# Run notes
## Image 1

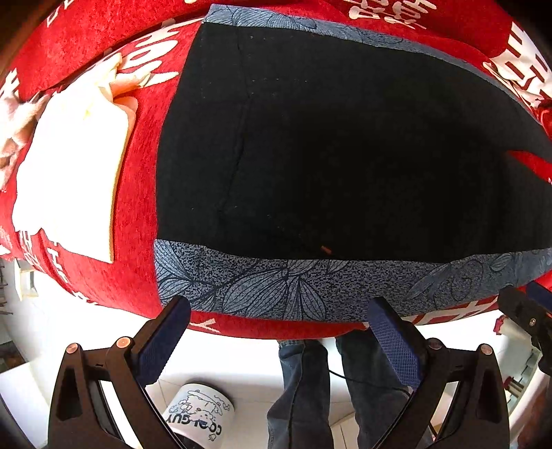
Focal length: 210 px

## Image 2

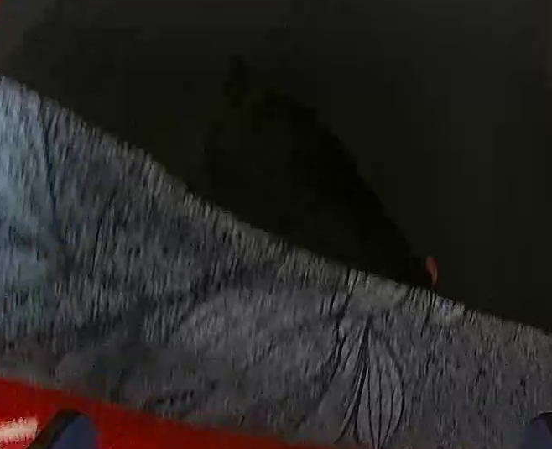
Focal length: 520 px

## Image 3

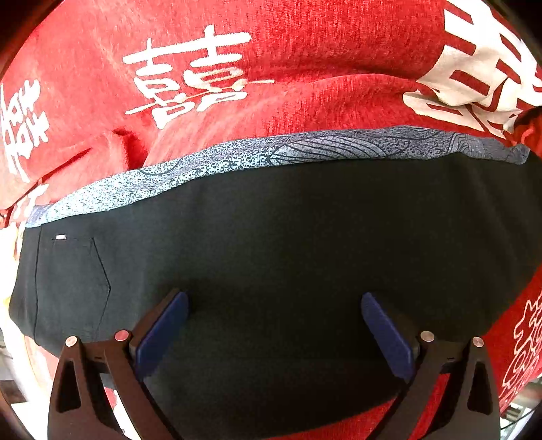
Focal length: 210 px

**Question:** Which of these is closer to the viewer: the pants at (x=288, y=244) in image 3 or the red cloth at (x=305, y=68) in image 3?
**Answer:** It looks like the pants is nearer.

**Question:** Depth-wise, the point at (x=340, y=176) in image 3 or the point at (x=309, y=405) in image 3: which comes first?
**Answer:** The point at (x=309, y=405) in image 3 is nearer.

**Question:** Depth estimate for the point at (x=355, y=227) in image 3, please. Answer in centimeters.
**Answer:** Estimated at 12.0 cm.

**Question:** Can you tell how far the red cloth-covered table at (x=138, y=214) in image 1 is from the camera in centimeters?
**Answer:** I'd say 15.4 cm.

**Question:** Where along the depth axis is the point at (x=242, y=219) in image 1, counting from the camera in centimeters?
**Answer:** Its depth is about 14.3 cm.

